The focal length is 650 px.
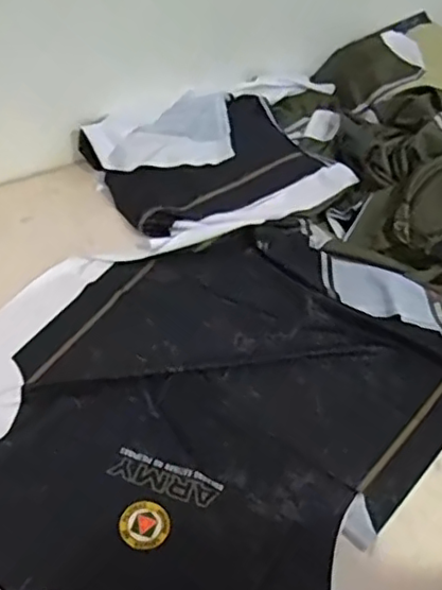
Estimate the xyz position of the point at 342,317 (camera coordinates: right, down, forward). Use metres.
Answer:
(0.148, 0.029, 0.797)

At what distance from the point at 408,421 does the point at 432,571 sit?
6.25 inches

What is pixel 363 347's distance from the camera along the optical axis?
0.768 m

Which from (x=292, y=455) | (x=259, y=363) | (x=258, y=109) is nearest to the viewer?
(x=292, y=455)

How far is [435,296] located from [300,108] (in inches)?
15.91

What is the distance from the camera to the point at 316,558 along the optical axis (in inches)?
23.02

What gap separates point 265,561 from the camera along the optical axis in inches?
22.78

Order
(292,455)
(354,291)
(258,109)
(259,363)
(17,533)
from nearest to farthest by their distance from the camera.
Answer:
1. (17,533)
2. (292,455)
3. (259,363)
4. (354,291)
5. (258,109)

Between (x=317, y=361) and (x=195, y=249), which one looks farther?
(x=195, y=249)

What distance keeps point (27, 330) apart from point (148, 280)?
6.42 inches

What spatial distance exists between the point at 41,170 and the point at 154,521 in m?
0.577

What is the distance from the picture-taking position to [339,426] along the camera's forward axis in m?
0.687

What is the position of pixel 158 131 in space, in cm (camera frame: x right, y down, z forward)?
(-9.2, -23.6, 95.4)

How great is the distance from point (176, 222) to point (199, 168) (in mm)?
116

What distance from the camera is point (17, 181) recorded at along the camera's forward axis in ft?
3.060

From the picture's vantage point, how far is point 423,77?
1.094 m

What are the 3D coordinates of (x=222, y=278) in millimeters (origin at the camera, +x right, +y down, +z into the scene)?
(1, -20, 818)

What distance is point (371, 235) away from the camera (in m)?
0.878

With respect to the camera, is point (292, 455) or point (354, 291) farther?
point (354, 291)

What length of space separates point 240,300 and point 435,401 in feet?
0.830

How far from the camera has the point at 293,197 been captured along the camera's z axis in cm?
92.4

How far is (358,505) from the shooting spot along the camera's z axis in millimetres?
623
